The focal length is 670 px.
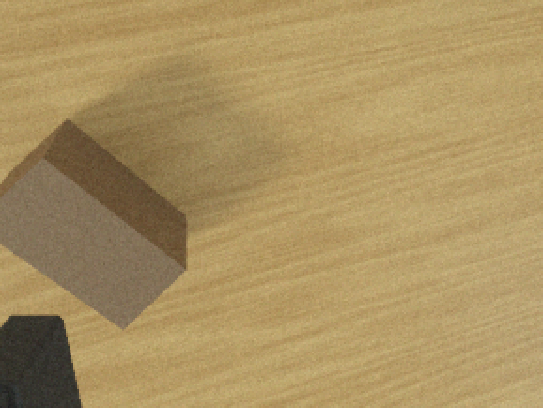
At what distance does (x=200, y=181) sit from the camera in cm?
25.3

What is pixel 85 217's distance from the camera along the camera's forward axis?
0.209 metres

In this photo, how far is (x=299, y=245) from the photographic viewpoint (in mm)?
268

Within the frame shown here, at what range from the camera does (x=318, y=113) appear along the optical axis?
24.8cm

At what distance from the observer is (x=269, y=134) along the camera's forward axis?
9.82 inches

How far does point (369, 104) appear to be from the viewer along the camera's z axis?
0.249 m

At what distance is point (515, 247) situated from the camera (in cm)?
28.2

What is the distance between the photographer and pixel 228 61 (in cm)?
23.7
